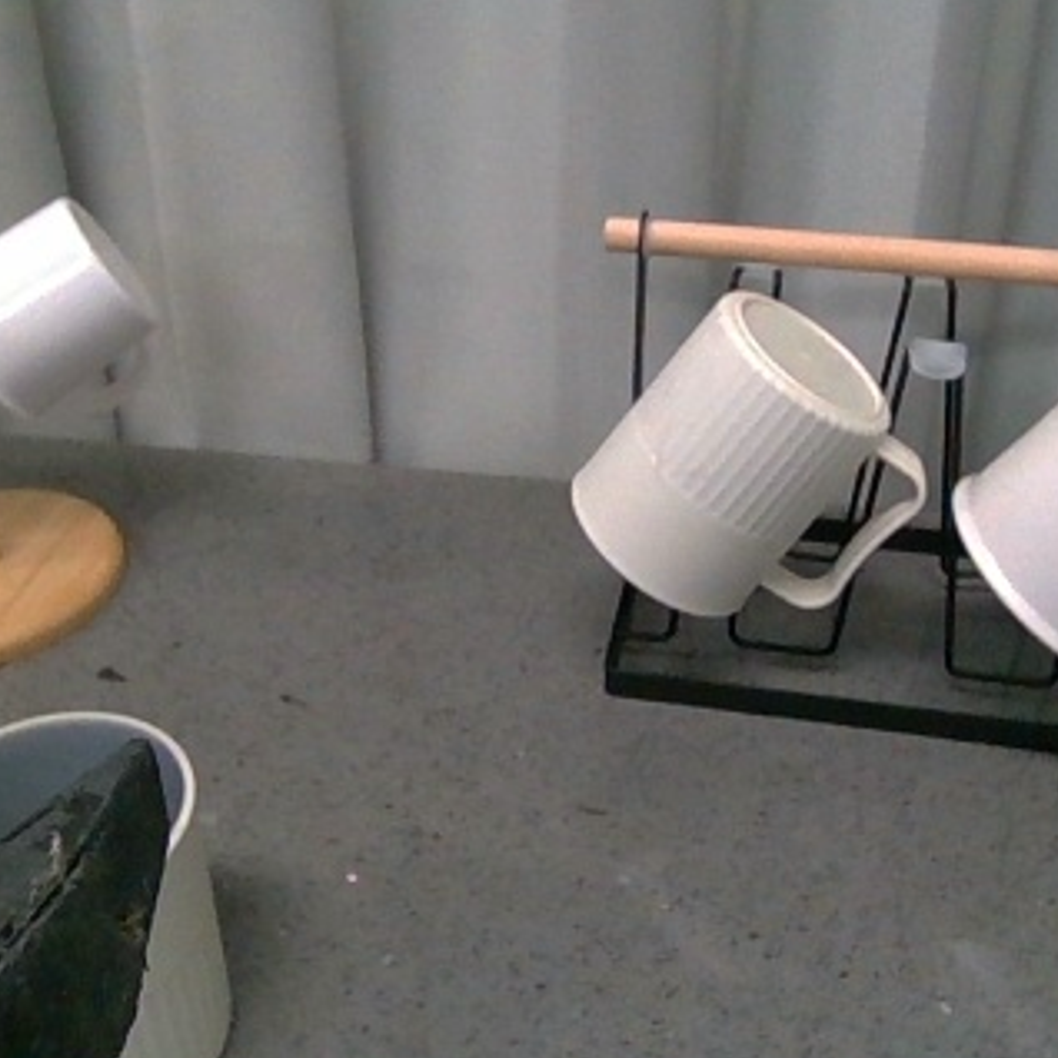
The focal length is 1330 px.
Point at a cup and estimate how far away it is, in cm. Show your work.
Pixel: (753, 430)
Endpoints: (658, 601), (856, 359)
Size in the image = √((856 - 658)² + (601 - 359)²) = 313 px
Physical size ≈ 11.4 cm
Distance from the camera = focal length · physical size / size in the image = 1330 · 11.4 / 313 = 48.4 cm
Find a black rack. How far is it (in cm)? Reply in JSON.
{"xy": [916, 653], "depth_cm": 55.6}
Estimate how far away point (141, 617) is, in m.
0.584
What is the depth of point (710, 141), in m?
0.603
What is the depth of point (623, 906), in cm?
44.6
